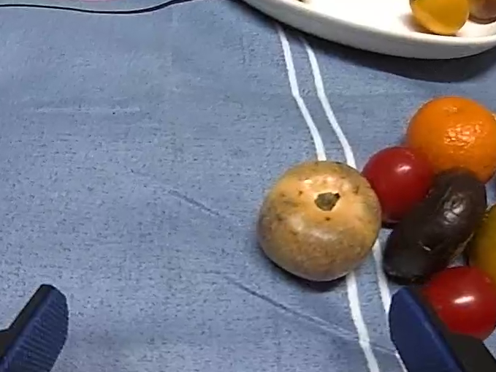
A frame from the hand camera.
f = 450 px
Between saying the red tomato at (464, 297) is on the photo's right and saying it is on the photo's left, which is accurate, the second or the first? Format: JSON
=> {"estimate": "the first"}
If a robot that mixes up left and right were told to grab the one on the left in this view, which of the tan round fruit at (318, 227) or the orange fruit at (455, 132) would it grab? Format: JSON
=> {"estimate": "the orange fruit"}
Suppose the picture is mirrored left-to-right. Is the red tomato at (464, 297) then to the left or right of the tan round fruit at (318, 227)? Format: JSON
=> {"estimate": "left"}
